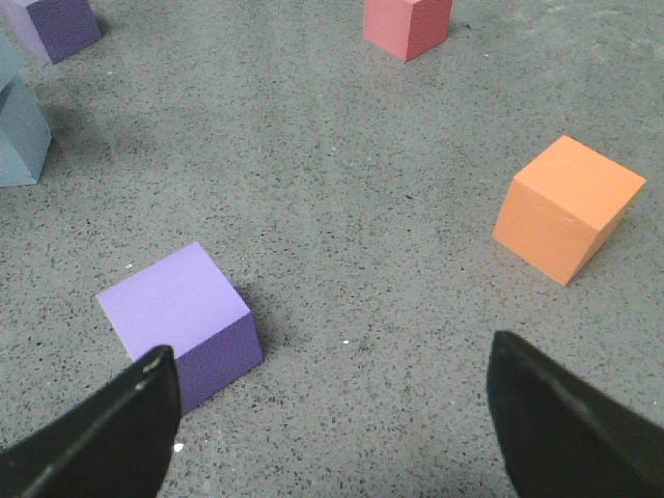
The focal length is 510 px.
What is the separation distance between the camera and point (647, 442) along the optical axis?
0.07 m

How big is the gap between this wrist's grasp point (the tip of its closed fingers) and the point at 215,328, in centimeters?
15.9

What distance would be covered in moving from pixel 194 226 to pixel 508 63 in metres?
0.35

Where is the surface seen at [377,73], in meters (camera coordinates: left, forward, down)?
(-0.047, 0.499, -0.160)

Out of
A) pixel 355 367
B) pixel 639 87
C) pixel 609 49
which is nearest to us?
pixel 355 367

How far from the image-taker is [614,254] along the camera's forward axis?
0.36 metres

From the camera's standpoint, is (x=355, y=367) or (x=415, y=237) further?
(x=415, y=237)

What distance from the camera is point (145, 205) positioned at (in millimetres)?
394

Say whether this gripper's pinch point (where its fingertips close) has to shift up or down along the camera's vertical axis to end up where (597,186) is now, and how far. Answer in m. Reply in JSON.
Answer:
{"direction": "up", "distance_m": 0.064}

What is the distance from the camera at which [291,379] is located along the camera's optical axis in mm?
308

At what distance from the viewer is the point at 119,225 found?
38.2cm

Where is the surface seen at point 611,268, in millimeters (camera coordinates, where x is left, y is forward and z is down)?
(-196, 357, 22)

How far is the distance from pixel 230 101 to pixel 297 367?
270mm

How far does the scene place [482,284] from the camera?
0.35 meters

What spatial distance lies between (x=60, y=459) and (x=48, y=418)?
26.5cm

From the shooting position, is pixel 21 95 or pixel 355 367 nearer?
pixel 355 367

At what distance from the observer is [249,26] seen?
551 mm

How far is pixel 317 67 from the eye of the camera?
50.5cm

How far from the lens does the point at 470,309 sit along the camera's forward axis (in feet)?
1.11

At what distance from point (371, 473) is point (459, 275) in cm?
14.4

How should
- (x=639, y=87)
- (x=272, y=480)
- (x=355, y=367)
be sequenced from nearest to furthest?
(x=272, y=480), (x=355, y=367), (x=639, y=87)

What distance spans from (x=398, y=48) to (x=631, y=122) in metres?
0.22

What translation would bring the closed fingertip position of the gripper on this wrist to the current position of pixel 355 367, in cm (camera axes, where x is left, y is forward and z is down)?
(-1.3, 19.6, 4.8)

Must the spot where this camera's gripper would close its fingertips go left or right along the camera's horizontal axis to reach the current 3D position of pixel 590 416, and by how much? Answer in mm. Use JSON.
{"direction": "right", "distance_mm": 37}

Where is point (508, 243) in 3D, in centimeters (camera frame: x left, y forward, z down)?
(-12.8, 36.4, 0.4)

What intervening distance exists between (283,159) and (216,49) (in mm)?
178
